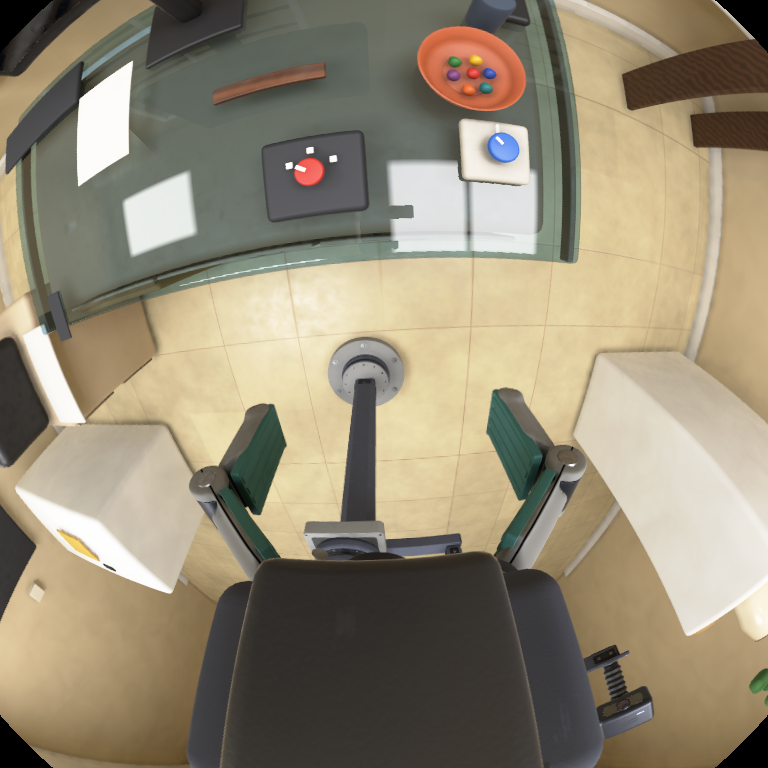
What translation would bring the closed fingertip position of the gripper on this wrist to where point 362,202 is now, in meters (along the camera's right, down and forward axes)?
(-0.036, -0.315, 0.308)

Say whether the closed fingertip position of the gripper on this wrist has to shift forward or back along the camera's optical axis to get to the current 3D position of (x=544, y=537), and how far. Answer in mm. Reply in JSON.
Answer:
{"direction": "back", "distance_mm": 63}

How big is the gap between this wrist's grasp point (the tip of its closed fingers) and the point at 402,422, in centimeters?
150.6

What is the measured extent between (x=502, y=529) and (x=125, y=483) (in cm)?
270.4

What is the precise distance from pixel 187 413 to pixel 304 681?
1964mm

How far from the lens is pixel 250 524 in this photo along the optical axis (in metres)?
0.075

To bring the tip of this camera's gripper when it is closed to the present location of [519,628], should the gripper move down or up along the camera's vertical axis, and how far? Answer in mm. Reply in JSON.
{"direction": "down", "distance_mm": 26}

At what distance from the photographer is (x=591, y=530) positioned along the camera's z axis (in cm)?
245.8

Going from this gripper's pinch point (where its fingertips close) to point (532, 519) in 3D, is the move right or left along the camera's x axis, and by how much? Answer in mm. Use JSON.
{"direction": "right", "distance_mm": 40}

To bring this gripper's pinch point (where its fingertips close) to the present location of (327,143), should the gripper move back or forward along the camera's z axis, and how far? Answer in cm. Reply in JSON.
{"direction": "forward", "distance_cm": 25.1}

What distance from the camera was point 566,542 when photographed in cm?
252.1

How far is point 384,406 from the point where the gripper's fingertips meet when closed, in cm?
143.9

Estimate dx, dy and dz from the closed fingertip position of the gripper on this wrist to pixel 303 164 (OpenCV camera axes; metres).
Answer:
(-0.126, -0.359, 0.245)

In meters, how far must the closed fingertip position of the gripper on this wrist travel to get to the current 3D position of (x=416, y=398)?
1.426

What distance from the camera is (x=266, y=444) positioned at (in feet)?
0.385

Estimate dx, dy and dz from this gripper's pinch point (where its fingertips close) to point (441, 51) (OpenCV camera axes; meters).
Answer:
(0.101, -0.600, 0.164)

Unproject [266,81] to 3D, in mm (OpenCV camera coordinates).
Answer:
(-210, -541, 324)

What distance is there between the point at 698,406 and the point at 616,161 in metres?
1.243

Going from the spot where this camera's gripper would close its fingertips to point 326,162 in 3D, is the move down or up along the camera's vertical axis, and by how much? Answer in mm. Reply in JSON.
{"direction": "up", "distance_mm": 379}

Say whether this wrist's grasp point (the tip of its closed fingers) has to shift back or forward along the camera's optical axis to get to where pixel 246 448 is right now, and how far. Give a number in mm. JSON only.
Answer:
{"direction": "back", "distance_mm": 32}
